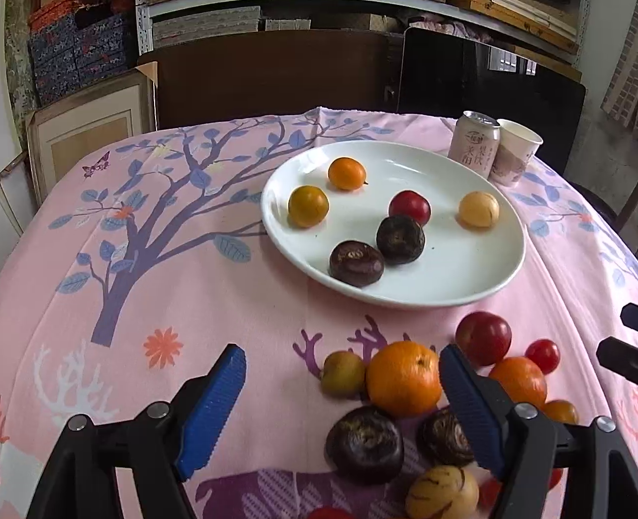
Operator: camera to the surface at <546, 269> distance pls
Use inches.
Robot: I'd say 10.2 inches.
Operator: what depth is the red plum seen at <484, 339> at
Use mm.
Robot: Estimated at 173 millimetres.
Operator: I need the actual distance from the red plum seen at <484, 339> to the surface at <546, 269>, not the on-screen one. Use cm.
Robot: Approximately 16.5 centimetres.
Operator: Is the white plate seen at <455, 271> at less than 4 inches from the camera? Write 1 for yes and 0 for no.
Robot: 0
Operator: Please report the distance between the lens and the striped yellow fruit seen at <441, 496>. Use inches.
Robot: It's about 4.3 inches away.
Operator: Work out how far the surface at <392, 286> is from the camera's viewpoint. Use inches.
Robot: Roughly 9.2 inches from the viewpoint.
